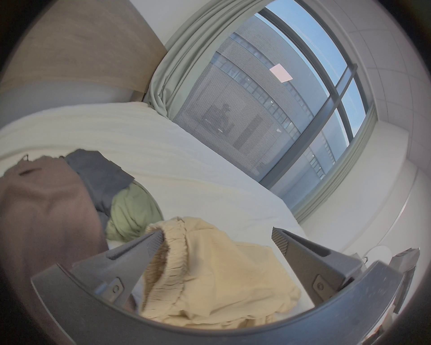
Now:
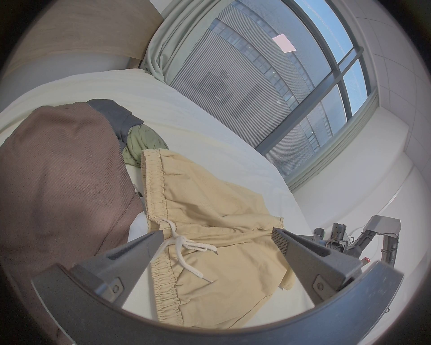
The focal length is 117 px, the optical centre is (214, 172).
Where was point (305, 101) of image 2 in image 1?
[307, 130]
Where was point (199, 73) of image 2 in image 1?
[202, 107]
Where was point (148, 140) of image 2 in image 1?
[136, 212]
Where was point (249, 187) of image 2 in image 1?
[257, 240]
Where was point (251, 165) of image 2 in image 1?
[258, 206]
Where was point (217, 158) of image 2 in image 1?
[221, 209]
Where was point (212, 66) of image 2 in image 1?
[214, 100]
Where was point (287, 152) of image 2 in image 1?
[293, 182]
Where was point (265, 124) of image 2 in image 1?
[269, 156]
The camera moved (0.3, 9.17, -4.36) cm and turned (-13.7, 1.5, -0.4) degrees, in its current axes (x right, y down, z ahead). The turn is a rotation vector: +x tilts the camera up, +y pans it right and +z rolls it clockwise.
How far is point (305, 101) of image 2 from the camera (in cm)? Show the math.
Match in image 1: (307, 130)
Lens distortion: too large to triangulate
Depth by eye ~ 106.6 cm
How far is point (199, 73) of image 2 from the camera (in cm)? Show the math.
Match in image 1: (202, 107)
Lens distortion: too large to triangulate
Depth by eye ~ 88.6 cm
